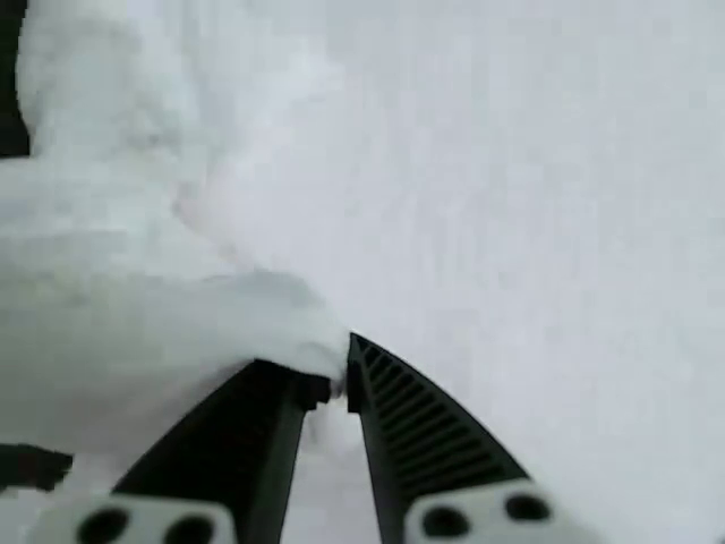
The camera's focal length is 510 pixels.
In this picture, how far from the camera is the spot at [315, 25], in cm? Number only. 17.8
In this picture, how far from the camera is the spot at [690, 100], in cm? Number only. 18.2
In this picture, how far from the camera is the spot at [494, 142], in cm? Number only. 18.9
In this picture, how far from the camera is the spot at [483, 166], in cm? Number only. 19.2
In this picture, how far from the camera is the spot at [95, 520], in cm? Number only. 7.3
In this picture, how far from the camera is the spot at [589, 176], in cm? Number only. 19.2
